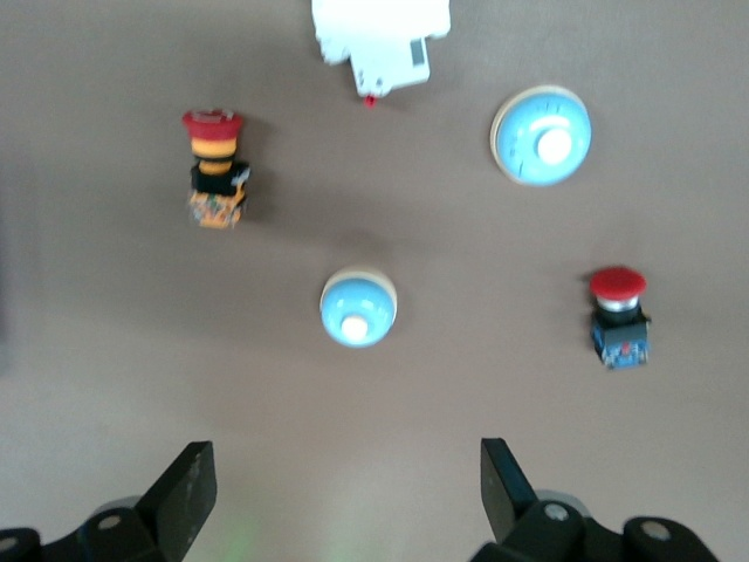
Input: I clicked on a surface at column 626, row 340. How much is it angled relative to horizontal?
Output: roughly 1 deg
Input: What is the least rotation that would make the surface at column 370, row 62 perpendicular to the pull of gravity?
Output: roughly 1 deg
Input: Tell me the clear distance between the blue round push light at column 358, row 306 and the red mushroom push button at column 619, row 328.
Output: roughly 150mm
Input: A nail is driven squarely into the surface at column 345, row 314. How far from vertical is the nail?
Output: roughly 20 deg
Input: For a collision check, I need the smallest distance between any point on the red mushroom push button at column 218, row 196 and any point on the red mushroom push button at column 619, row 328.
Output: roughly 268mm
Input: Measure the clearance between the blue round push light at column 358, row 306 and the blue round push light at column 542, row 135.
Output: roughly 119mm
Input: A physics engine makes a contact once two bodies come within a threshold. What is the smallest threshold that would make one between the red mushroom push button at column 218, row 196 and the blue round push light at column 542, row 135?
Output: roughly 169mm
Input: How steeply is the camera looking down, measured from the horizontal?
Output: roughly 63 deg
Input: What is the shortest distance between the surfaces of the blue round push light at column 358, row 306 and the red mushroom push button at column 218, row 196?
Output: roughly 82mm
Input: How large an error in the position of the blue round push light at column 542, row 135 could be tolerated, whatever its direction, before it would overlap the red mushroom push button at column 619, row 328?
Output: roughly 90mm
